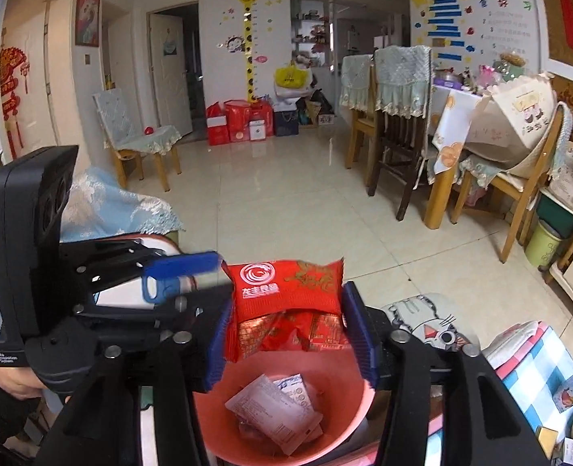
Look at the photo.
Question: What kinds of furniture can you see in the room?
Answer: Wooden chairs and a cloth-covered table

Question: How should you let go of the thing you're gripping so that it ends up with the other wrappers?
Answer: Keep it above the open container and open your jaws gently so it drops inside.

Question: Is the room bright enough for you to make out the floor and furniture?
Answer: Yes, the room is well lit and the floor and furniture are easy to make out.

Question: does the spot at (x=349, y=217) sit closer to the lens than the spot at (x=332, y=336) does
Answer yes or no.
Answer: No.

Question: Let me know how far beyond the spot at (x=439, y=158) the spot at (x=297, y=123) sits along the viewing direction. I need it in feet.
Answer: 6.0

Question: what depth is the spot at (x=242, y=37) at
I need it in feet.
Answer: 7.3

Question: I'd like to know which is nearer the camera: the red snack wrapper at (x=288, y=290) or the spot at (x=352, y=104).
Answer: red snack wrapper at (x=288, y=290)

